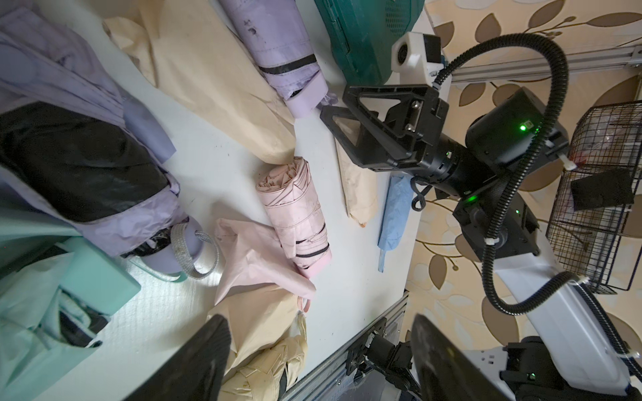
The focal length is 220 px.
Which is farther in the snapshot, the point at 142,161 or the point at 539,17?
the point at 539,17

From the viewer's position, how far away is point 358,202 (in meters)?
0.356

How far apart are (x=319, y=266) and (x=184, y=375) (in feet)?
0.844

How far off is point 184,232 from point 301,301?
221 millimetres

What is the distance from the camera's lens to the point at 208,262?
0.166 metres

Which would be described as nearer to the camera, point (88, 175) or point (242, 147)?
point (88, 175)

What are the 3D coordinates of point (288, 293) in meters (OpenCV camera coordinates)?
(-0.042, 0.112, 0.287)

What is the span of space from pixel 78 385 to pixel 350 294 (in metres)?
0.398

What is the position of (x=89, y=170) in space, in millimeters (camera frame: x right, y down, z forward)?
(-118, -14, 114)

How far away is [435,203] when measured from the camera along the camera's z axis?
792 mm

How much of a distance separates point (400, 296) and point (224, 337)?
76.6 cm

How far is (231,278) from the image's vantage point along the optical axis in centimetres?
19.4

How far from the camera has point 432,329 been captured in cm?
8.2

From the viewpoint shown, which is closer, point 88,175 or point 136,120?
point 88,175

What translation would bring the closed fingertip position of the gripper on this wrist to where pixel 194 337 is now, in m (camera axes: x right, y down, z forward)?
(-0.045, -0.004, -0.015)

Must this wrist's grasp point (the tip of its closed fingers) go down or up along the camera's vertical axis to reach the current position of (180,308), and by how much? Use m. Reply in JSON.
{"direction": "down", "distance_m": 0.046}

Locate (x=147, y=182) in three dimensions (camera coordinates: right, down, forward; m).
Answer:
(-0.107, -0.010, 0.138)

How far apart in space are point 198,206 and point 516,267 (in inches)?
13.46

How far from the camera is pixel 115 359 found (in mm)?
180

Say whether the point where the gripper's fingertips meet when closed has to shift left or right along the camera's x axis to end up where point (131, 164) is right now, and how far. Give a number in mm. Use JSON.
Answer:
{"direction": "left", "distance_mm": 111}

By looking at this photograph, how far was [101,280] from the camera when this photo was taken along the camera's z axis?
141mm

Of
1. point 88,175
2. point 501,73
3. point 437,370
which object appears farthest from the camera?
point 501,73

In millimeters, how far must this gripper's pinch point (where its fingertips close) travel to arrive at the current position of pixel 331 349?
433

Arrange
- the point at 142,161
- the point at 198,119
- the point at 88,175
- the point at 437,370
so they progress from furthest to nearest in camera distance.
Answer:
the point at 198,119 → the point at 142,161 → the point at 88,175 → the point at 437,370

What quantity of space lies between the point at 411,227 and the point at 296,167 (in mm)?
554

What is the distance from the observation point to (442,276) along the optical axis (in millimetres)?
770

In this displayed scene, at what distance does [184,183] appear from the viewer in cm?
19.2
